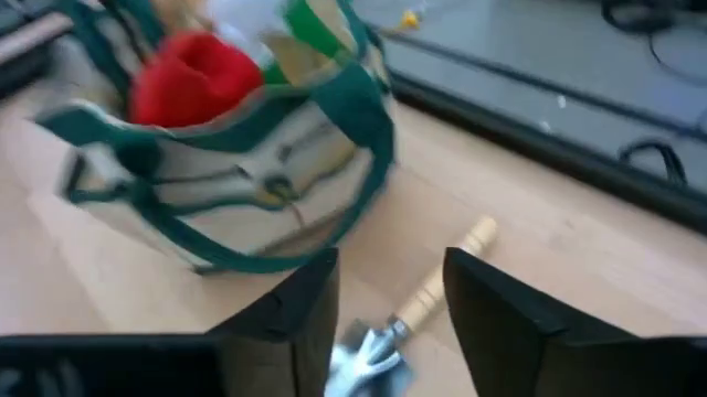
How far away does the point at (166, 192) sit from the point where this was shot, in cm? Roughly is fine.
The camera is 17 cm from the point at (166, 192).

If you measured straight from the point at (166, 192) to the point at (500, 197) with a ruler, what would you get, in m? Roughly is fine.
roughly 0.22 m

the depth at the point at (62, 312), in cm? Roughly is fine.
Roughly 27 cm from the viewpoint.

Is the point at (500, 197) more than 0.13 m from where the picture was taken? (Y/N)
Y

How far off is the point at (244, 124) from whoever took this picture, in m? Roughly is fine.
The camera is 0.15 m from the point at (244, 124).

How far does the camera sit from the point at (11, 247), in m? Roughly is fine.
It's 0.32 m away.

